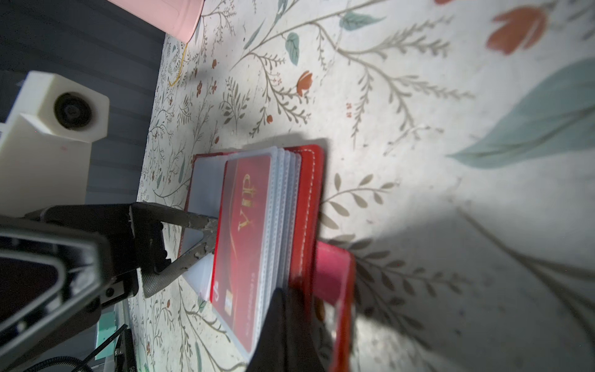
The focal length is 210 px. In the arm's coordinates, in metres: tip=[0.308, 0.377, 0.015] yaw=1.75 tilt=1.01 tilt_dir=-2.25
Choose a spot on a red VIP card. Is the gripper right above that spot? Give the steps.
Red VIP card: at (242, 212)
Going straight down, the gripper lands at: (289, 301)
Gap right in the image ≈ -0.018 m
Gap up in the image ≈ 0.038 m
Image right, in the arm's axes = (cos(yaw), sin(yaw)) = (cos(1.75), sin(1.75)) = (-0.178, 0.984)
Image up, in the arm's axes = (-sin(yaw), cos(yaw)) = (-0.984, -0.178)
Move = gap right · image right + gap up · image up = -0.018 · (-0.178, 0.984) + 0.038 · (-0.984, -0.178) = (-0.034, -0.024) m
New position = tip + move = (0.308, 0.377) + (-0.034, -0.024) = (0.274, 0.353) m
Distance to move = √((-0.034)² + (-0.024)²) = 0.042 m
Lined up (within 0.02 m)? 0.042 ≥ 0.02, so no
